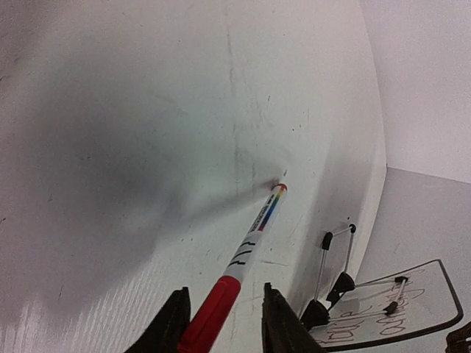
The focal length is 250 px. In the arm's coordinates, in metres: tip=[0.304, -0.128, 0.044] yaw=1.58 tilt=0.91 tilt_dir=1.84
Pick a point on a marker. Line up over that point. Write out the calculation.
Marker: at (200, 334)
Where the gripper would land: (165, 261)
Gap right in the picture ≈ -0.024 m, after correcting for the viewing angle (in raw pixels, the point is right of the landing spot)
Gap up in the picture ≈ 0.002 m
Picture right, in the arm's axes = (cos(yaw), sin(yaw)) = (cos(1.58), sin(1.58)) = (-0.009, 1.000)
Picture up, in the arm's axes = (-sin(yaw), cos(yaw)) = (-1.000, -0.009)
Move = gap right × picture right + gap up × picture up = -0.024 × (-0.009, 1.000) + 0.002 × (-1.000, -0.009) = (-0.002, -0.024) m
Goal = tip + move = (0.304, -0.128) + (-0.002, -0.024) = (0.302, -0.152) m
Distance to move = √((-0.002)² + (-0.024)²) = 0.024 m
Lined up to begin with (within 0.02 m)? 0.024 ≥ 0.02, so no
